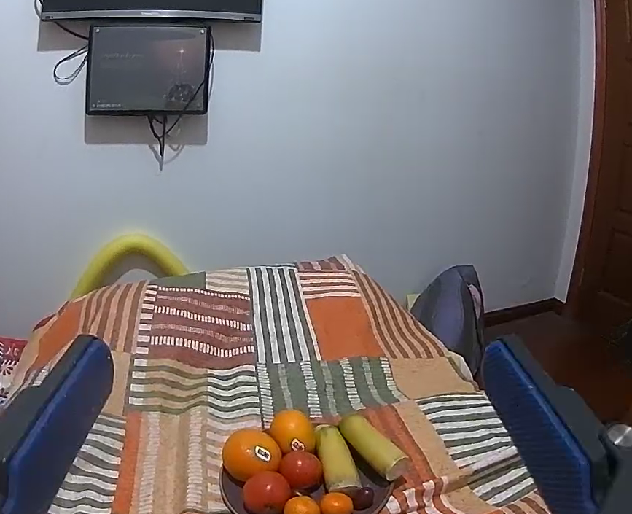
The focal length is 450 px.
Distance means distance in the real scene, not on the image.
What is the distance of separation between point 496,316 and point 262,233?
129.9 cm

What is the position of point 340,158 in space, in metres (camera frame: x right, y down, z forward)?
(0.092, -0.358, 1.608)

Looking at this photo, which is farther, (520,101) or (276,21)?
(520,101)

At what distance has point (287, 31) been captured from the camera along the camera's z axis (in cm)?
139.6

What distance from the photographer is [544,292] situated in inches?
88.97

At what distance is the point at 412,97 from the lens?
5.342ft

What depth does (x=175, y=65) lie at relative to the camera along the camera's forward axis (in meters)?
1.239

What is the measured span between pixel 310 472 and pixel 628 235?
2032 mm

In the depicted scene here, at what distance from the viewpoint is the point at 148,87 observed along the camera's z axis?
48.56 inches

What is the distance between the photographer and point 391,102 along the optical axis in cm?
160.7

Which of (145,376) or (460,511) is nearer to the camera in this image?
(460,511)

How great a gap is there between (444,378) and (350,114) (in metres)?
1.123

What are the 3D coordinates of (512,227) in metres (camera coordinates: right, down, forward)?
(0.946, -0.124, 2.014)

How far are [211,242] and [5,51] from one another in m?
0.995

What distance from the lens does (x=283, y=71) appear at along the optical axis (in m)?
1.437

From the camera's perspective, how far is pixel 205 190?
1.479 meters

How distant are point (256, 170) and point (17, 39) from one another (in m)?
0.963

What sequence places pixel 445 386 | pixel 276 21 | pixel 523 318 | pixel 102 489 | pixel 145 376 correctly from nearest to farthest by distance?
pixel 102 489, pixel 145 376, pixel 445 386, pixel 276 21, pixel 523 318

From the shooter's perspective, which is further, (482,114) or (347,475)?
(482,114)

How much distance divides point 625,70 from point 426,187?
121.5 centimetres

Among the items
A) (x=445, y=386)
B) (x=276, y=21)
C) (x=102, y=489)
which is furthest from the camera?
(x=276, y=21)

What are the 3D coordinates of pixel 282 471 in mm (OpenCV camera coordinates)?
(-35, 238, 455)

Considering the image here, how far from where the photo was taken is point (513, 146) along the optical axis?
187.2cm
